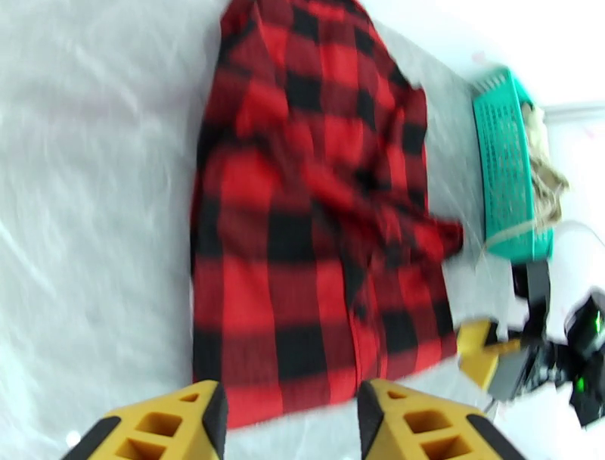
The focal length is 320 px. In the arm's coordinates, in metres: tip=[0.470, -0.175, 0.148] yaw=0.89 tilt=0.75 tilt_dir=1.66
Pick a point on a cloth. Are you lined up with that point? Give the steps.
Cloth: pixel (320, 250)
Going straight down, the gripper lands at: (191, 316)
Gap right in the image: about 0.094 m
Gap up in the image: about 0.041 m
Image right, in the arm's axes = (cos(yaw), sin(yaw)) = (cos(0.89), sin(0.89)) = (0.629, 0.777)
Image up, in the arm's axes = (-sin(yaw), cos(yaw)) = (-0.777, 0.629)
Move = gap right * image right + gap up * image up = 0.094 * (0.629, 0.777) + 0.041 * (-0.777, 0.629) = (0.027, 0.099) m
New position = tip + move = (0.470, -0.175) + (0.027, 0.099) = (0.497, -0.076) m
Length of the move = sqrt(0.027^2 + 0.099^2) = 0.103 m
Lined up (within 0.02 m)? 0.103 >= 0.02, so no
